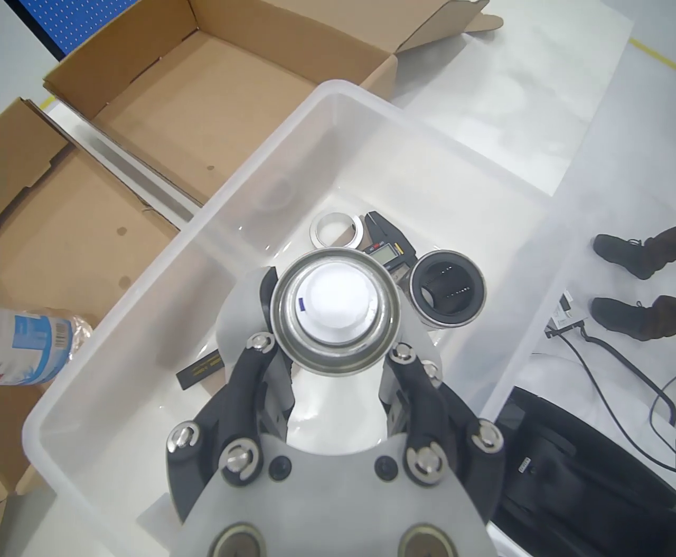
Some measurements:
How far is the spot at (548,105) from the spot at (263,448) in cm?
44.6 cm
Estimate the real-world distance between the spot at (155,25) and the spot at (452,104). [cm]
38.9 cm
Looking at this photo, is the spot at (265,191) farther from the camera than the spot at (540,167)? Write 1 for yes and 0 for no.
0
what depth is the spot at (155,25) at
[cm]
29.1 cm
